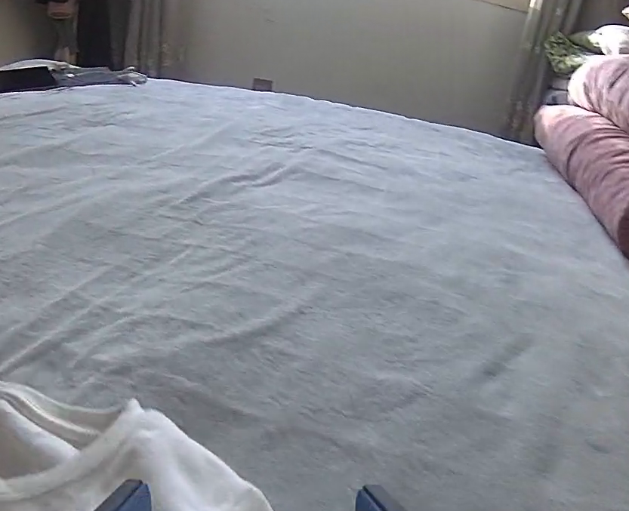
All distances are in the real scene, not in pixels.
The spot at pixel (23, 40) from the spot at pixel (484, 312), distance?
=> 2501 millimeters
Tell me how far it is between the spot at pixel (226, 60) and the spot at pixel (447, 355).
=> 2264 millimeters
Which is at a greater distance from the camera, the spot at pixel (257, 334) or the spot at pixel (232, 269)?
=> The spot at pixel (232, 269)
From the camera's point of view, is the spot at pixel (23, 40) or the spot at pixel (484, 312) farther away?
=> The spot at pixel (23, 40)
Which one's further back, the spot at pixel (226, 60) or the spot at pixel (586, 332)?
=> The spot at pixel (226, 60)
Tell me how far into the scene the spot at pixel (447, 355) sits, measured from the camera.
=> 351 millimeters
